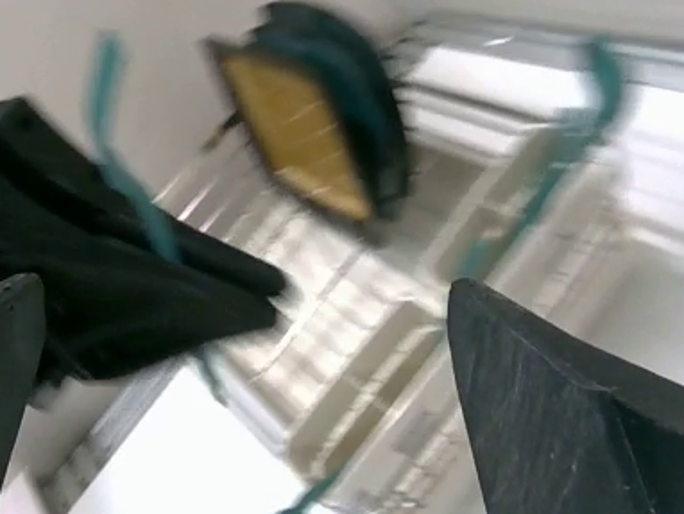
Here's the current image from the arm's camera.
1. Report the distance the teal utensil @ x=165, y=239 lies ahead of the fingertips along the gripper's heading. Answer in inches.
It's 2.6 inches.
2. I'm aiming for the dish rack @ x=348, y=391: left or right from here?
Easy: right.
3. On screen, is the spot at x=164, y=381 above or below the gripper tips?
In the photo, the spot at x=164, y=381 is below the gripper tips.
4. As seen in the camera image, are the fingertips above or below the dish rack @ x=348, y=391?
The fingertips appear above the dish rack @ x=348, y=391 in the camera image.
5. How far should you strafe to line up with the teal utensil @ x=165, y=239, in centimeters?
That's 3.1 centimeters left.
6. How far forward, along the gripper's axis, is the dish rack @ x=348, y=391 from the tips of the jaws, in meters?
Still 0.108 meters.
